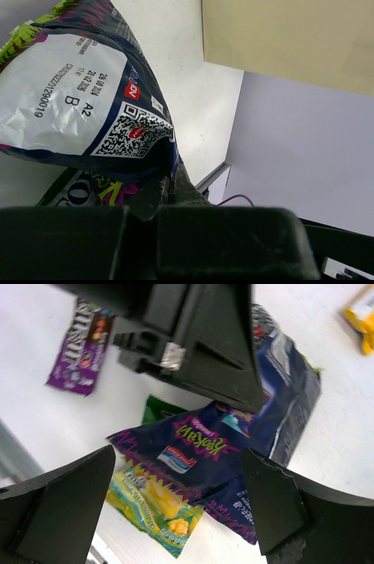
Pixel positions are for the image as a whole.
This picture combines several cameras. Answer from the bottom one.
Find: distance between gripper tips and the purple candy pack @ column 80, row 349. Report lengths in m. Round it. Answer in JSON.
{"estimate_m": 0.21}
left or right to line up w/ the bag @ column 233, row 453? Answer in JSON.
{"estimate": "right"}
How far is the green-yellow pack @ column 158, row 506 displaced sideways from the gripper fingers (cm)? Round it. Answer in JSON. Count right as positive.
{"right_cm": -3}
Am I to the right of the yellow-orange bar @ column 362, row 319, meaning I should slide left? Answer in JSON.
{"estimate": false}
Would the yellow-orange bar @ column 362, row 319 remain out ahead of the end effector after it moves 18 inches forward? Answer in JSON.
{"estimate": false}
